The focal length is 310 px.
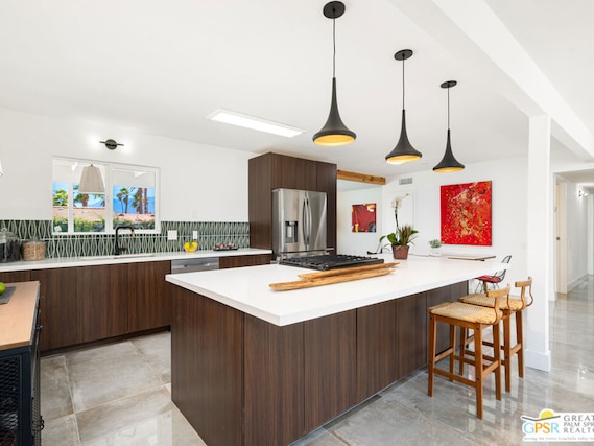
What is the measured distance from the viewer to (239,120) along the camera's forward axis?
3537 mm

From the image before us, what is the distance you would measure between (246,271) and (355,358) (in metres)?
1.00

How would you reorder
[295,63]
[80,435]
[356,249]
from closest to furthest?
[80,435] < [295,63] < [356,249]

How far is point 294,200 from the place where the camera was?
493 centimetres

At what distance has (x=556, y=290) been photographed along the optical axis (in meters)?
6.18

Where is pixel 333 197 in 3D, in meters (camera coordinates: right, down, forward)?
(0.66, -0.46, 5.71)

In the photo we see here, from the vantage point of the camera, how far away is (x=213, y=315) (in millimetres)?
1699

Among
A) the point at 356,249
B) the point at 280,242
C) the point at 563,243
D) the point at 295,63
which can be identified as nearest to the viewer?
the point at 295,63

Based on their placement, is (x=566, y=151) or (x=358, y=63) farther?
(x=566, y=151)

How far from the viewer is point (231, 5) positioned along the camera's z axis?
5.79 ft

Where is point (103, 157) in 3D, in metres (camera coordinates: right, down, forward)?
(-2.45, -0.83, 3.81)

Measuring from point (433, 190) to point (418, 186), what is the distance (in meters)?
0.38

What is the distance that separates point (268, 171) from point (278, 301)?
11.9ft

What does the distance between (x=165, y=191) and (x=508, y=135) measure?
15.9ft

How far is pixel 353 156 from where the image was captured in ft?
18.2

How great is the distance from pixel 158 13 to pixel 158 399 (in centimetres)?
261

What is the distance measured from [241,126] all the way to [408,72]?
2.04 metres

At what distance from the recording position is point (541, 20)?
1.99 m

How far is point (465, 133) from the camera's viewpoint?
14.1 ft

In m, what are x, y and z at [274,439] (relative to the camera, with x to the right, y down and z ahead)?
(-0.12, 1.12, 1.61)

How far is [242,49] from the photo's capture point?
2208 millimetres

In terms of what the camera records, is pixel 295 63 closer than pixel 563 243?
Yes

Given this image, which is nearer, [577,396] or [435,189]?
[577,396]
